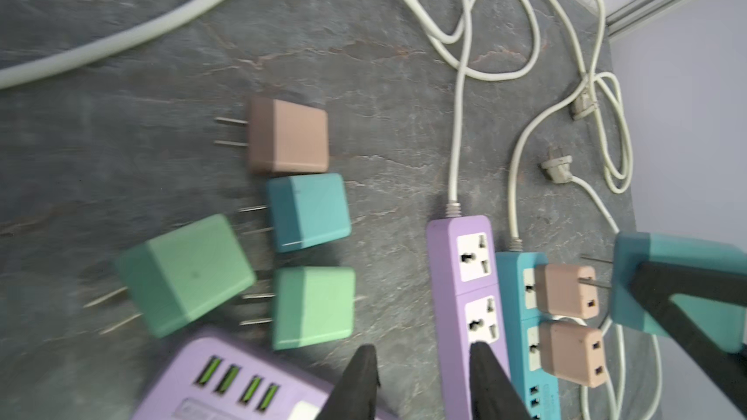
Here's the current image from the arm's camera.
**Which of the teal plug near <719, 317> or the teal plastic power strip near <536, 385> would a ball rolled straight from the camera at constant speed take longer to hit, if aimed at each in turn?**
The teal plastic power strip.

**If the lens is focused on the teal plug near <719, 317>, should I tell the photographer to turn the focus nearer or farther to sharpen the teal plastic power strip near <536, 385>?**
Farther.

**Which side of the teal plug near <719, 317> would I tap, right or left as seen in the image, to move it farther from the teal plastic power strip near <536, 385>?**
Left.

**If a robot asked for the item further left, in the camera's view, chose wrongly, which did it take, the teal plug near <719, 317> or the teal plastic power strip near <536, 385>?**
The teal plug.

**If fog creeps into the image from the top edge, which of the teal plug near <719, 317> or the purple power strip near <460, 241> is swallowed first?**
The purple power strip.

